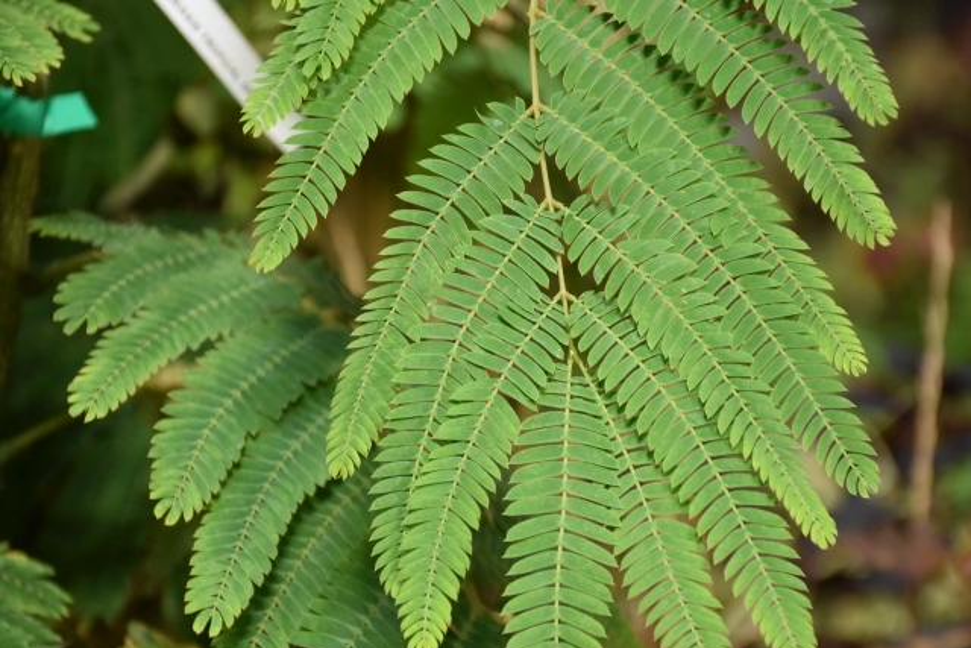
Along the camera's viewing axis, the green leaflet at x=451, y=363 is 0.30 m out.
The scene depth at the brown stem in background at x=930, y=366 is 0.56 m.
When the spot at pixel x=138, y=522 and the spot at pixel x=458, y=166 are compared by distance to the camera, the closer is the spot at pixel x=458, y=166.
From where the picture was taken, the spot at pixel x=751, y=466 is about 0.31 m away.
